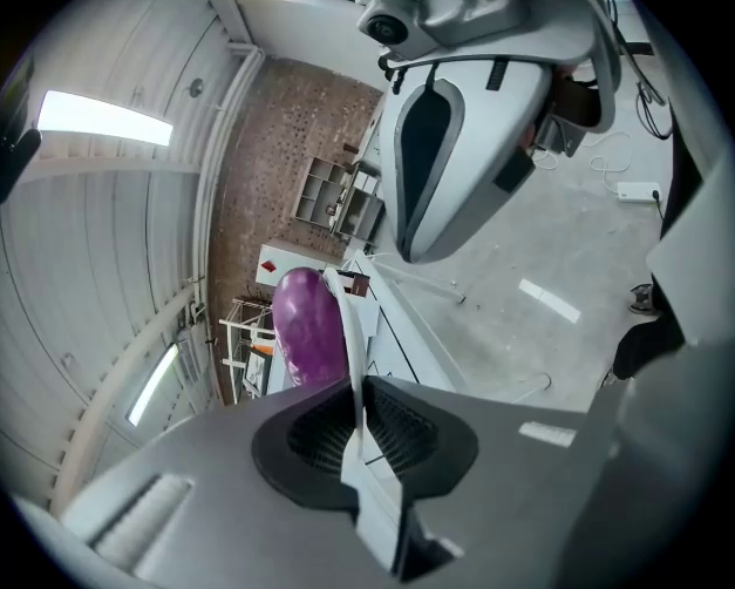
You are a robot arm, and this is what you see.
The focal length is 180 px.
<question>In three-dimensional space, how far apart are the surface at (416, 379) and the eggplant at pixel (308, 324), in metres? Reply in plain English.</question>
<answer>0.29 meters</answer>
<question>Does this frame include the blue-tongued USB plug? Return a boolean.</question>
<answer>false</answer>
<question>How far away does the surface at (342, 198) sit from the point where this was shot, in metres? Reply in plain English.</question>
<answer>It's 2.21 meters away.</answer>
